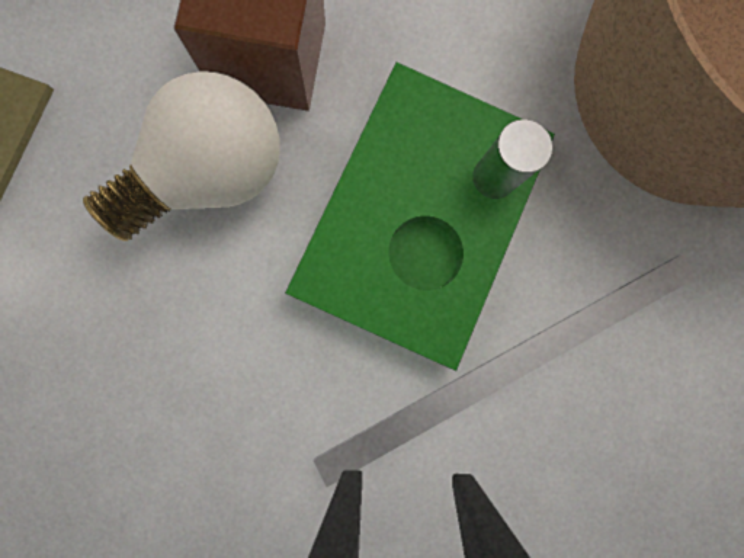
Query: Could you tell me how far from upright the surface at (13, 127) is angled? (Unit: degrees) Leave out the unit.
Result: 90
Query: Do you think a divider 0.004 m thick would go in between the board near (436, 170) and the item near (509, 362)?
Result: yes
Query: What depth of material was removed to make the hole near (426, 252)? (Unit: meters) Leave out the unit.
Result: 0.013
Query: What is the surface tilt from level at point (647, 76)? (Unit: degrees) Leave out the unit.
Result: 80
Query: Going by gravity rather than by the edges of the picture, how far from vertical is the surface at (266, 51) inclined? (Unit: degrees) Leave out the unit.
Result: 1
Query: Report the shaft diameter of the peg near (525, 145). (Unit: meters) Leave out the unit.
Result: 0.023
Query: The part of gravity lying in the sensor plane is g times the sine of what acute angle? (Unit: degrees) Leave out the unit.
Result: 7
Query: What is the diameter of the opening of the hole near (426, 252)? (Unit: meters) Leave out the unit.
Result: 0.037
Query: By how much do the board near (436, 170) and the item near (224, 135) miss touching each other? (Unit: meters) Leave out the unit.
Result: 0.029
